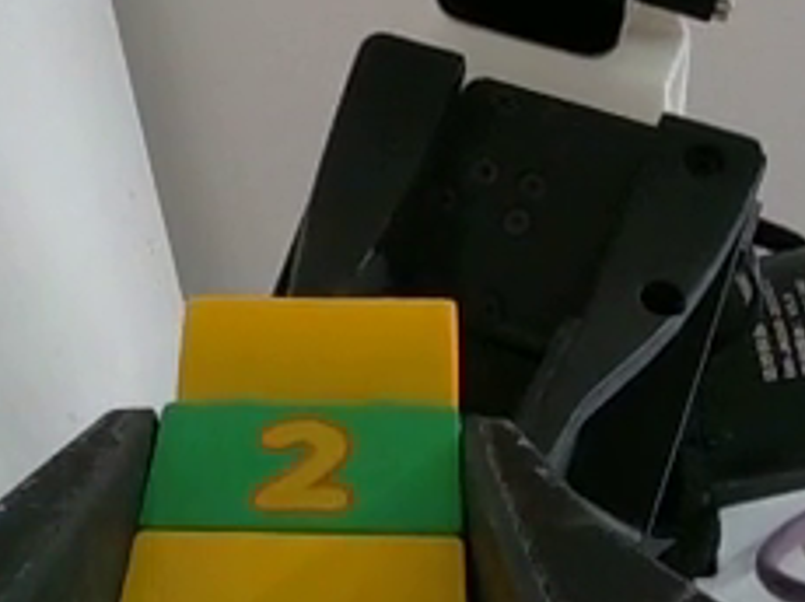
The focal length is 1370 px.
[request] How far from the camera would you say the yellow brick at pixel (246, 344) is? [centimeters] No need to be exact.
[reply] 16 centimeters.
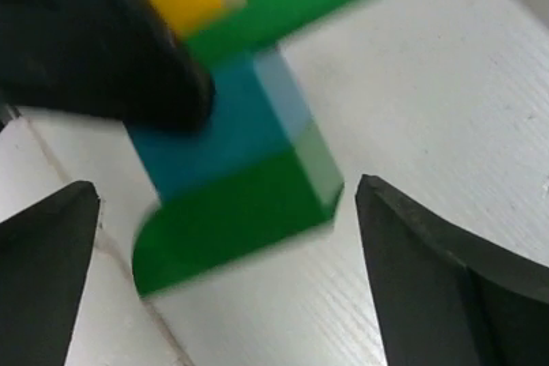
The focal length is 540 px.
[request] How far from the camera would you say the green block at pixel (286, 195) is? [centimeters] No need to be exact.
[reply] 11 centimeters.
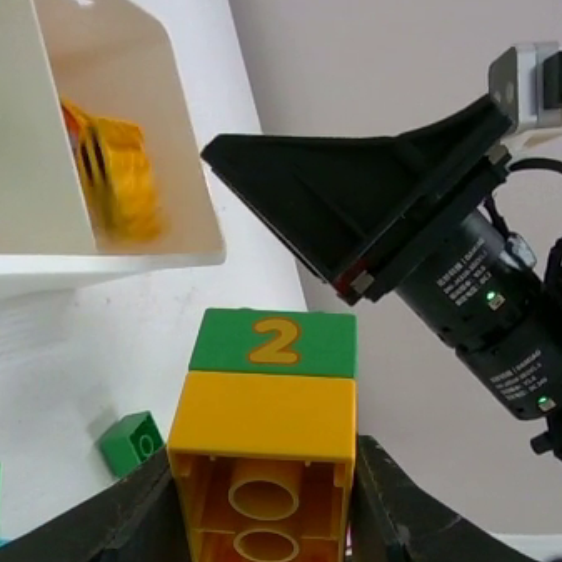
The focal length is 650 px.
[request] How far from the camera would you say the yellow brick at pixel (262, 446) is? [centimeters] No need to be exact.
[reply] 11 centimeters.
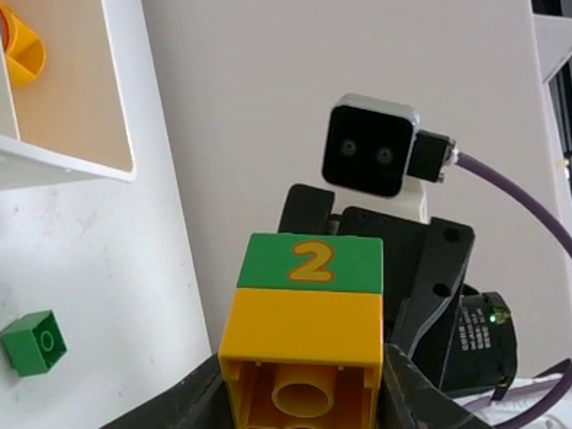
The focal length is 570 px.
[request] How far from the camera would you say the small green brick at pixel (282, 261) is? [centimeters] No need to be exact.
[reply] 13 centimeters.
